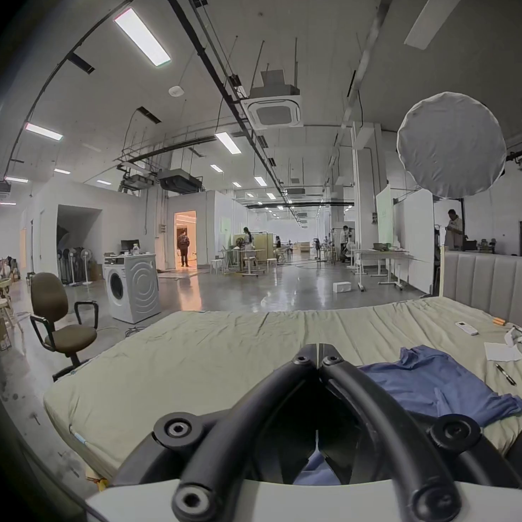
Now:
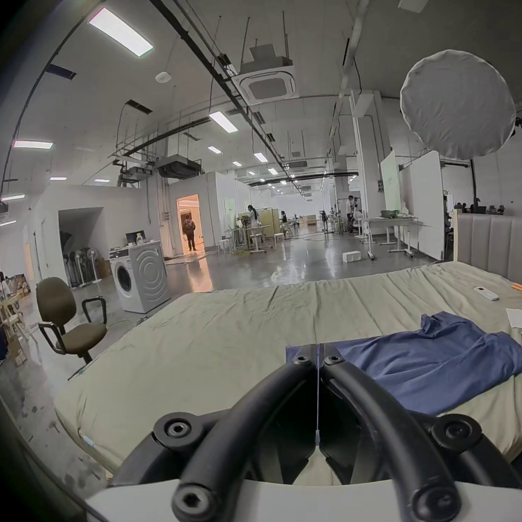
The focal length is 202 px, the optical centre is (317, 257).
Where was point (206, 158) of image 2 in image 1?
[208, 175]
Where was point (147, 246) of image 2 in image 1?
[142, 257]
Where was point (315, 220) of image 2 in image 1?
[309, 247]
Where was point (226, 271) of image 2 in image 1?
[217, 291]
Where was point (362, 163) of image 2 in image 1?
[358, 194]
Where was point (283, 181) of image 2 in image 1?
[280, 206]
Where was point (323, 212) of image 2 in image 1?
[317, 240]
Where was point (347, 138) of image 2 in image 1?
[345, 169]
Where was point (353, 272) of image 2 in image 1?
[342, 303]
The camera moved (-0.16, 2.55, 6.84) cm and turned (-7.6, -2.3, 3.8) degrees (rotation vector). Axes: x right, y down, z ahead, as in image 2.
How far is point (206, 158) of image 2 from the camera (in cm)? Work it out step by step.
In image 1: (208, 175)
Lens distortion: too large to triangulate
Depth ≈ 661.0 cm
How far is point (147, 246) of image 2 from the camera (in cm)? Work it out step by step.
In image 1: (142, 257)
Lens distortion: too large to triangulate
Depth ≈ 196.2 cm
